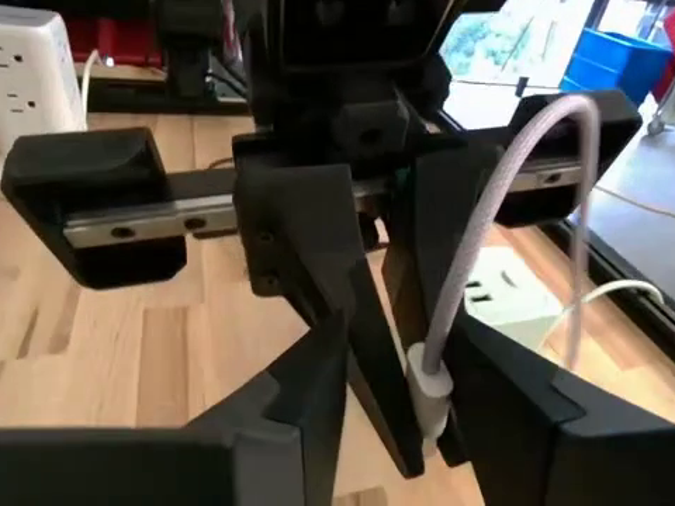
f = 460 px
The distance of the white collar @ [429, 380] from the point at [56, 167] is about 10 cm.
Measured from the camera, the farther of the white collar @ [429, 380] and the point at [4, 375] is the point at [4, 375].
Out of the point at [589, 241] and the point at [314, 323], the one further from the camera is the point at [589, 241].
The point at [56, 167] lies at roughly 11 cm from the camera.
